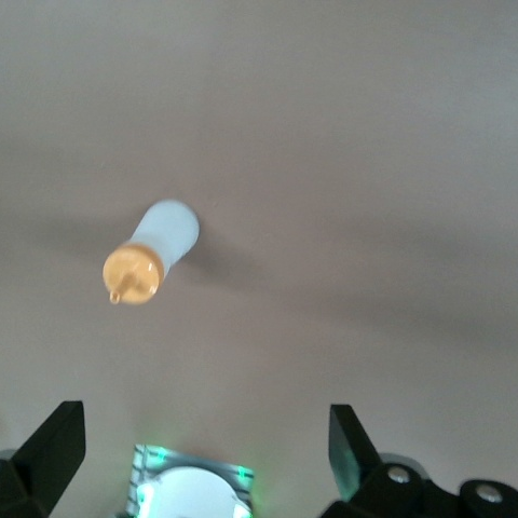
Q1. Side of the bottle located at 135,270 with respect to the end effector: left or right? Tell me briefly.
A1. Left, judging by the image.

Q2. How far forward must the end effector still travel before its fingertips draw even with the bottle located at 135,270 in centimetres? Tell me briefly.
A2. 21.6 cm more.

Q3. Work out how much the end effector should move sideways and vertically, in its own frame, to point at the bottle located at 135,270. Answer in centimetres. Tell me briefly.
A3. You'd move 7.9 cm to the left and 2.7 cm up.

